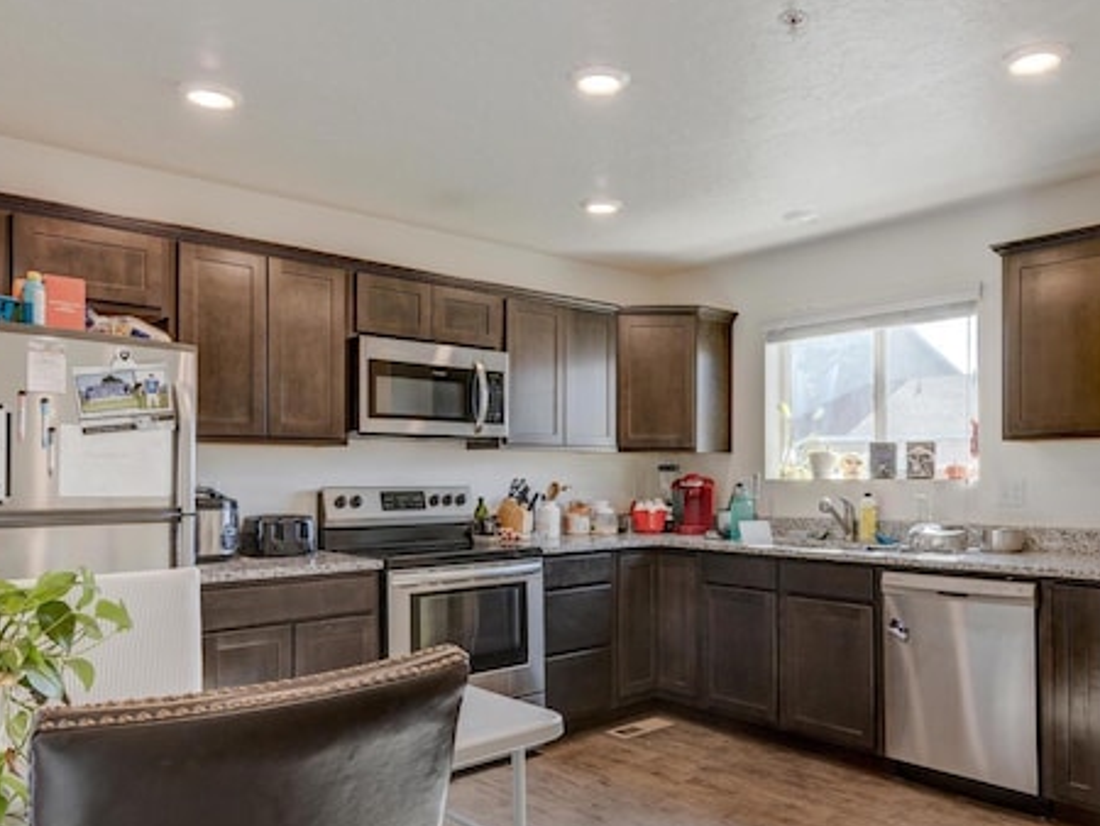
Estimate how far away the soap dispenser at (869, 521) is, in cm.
410.2
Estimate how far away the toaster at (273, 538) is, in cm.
351.4
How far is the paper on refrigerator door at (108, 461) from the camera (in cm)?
265.0
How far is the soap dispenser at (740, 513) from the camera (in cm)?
451.6
